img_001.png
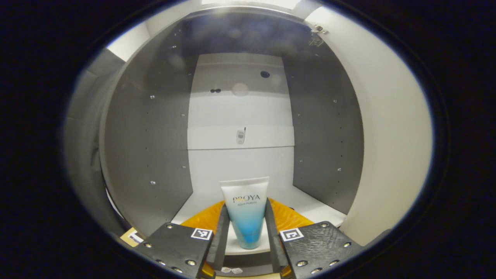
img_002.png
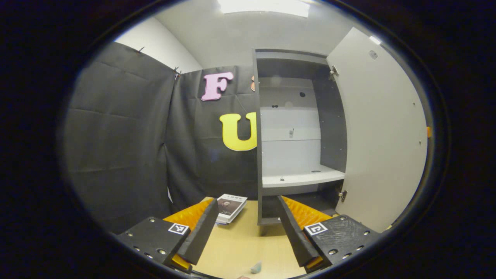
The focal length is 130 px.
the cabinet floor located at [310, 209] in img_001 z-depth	238 millimetres
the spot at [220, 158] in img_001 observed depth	406 millimetres
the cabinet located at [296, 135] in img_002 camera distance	710 millimetres
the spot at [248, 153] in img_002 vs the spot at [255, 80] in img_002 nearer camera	the spot at [255, 80] in img_002
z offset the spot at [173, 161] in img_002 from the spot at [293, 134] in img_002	282 millimetres
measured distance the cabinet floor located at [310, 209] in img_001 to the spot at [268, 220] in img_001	241 millimetres
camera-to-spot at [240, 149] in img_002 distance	985 millimetres
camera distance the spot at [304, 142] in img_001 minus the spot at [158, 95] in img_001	163 millimetres
